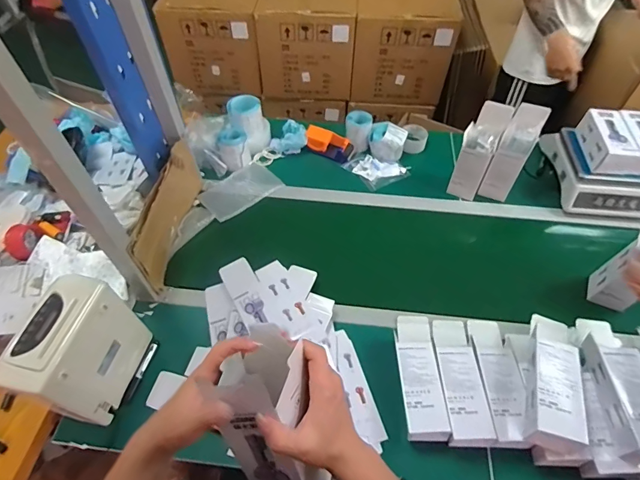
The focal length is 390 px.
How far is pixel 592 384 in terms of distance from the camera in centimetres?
70.9

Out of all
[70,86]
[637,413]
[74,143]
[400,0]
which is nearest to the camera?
[637,413]

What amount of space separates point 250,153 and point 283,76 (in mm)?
660

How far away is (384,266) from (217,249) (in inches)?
15.93

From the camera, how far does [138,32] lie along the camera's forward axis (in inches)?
29.83

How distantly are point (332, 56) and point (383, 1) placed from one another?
267 millimetres

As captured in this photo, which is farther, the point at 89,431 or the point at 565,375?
the point at 89,431

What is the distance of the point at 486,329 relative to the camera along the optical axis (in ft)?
2.736

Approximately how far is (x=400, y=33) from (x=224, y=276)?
45.45 inches

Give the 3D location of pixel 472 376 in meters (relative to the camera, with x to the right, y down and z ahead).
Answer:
(0.279, 0.251, 0.719)

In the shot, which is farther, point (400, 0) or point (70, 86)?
point (70, 86)

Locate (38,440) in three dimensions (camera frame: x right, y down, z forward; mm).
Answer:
(-536, 381, 728)

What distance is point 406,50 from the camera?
1.509m

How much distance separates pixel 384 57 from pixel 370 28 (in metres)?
0.127

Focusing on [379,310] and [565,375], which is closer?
[565,375]

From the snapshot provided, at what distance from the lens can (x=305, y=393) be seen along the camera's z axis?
0.419m

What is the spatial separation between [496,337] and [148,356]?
73.1 cm

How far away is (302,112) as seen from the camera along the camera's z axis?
1.791m

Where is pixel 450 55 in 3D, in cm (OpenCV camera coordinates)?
(50.7, -71.8, 152.0)

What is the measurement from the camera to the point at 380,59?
1553 mm

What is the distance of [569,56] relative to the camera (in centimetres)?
114.9

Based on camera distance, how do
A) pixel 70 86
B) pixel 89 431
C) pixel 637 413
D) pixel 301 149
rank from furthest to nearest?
pixel 70 86
pixel 301 149
pixel 89 431
pixel 637 413

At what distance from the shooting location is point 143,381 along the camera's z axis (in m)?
0.788
